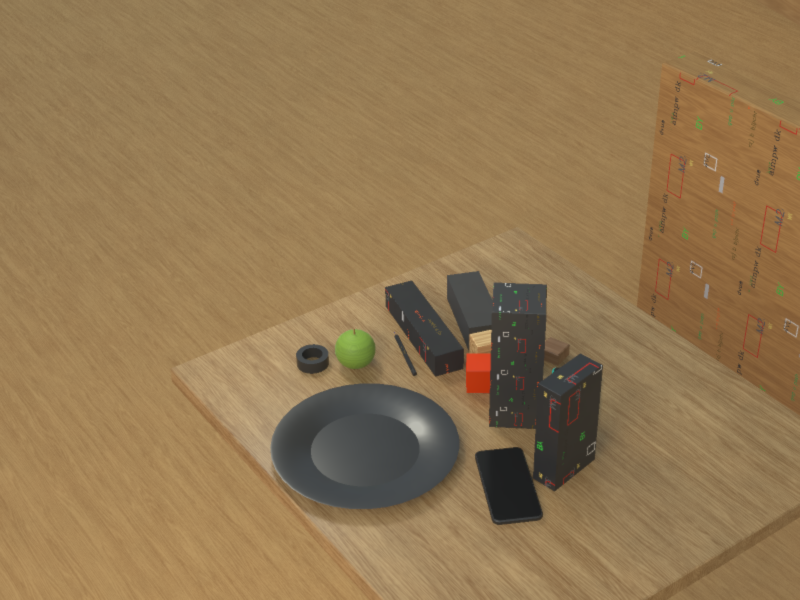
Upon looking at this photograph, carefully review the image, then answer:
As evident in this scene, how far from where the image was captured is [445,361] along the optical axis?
198.3 centimetres

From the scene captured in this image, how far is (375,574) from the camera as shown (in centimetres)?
166.5

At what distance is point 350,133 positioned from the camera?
4.38 m

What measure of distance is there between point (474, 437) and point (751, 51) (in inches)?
133.47

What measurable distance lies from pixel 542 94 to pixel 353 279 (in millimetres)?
1299

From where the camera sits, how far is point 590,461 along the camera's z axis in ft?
5.99

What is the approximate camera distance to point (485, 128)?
4.39 meters

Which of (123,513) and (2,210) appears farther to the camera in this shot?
(2,210)

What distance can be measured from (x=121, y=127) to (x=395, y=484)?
2.94 m

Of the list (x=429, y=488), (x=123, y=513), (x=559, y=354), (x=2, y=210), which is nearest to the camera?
(x=429, y=488)

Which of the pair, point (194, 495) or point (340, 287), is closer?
point (194, 495)

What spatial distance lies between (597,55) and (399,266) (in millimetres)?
1570

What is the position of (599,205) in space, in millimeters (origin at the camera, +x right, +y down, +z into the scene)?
(605, -287, 3968)

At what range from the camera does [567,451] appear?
1.76 m

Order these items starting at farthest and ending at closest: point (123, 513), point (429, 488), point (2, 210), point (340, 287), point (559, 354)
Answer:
point (2, 210), point (340, 287), point (123, 513), point (559, 354), point (429, 488)

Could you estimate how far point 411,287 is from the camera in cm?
211.9

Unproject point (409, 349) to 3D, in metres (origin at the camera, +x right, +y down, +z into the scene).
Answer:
(0.015, 0.078, 2.050)

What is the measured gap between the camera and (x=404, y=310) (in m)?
2.07

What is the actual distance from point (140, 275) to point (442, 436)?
6.639 ft

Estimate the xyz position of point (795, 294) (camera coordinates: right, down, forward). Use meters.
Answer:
(0.888, -0.012, 2.937)

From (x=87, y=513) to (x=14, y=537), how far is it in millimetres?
163

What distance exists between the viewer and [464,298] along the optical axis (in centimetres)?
208.1
